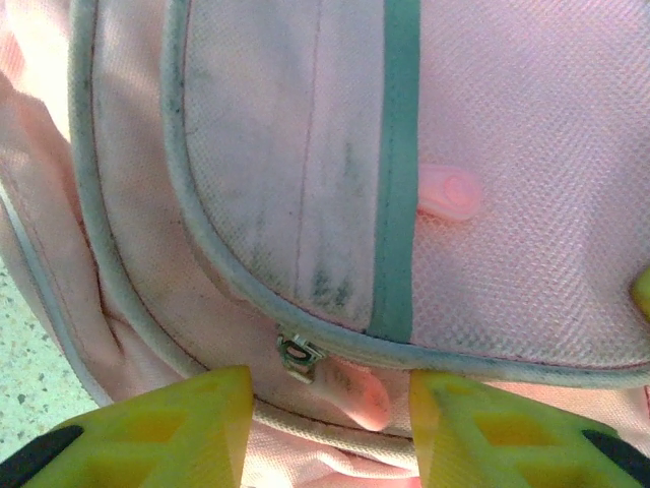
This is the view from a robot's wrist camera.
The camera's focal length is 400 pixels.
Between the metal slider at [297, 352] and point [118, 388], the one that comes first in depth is the metal slider at [297, 352].
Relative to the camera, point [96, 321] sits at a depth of 12.1 cm.
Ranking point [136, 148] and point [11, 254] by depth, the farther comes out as point [11, 254].
